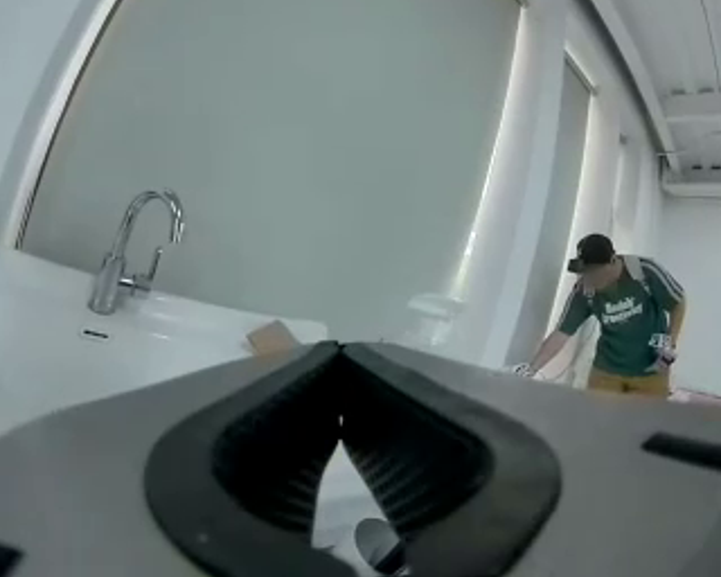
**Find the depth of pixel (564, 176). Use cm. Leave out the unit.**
192.3

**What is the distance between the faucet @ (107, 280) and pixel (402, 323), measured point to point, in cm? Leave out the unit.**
107.6

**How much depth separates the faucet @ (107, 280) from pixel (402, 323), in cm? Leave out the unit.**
86.9

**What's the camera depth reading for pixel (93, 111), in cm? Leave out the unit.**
59.5

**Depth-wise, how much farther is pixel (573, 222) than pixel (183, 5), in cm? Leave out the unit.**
150.9

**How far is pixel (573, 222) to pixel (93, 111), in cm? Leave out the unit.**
259.8

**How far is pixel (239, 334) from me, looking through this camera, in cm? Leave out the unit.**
73.6

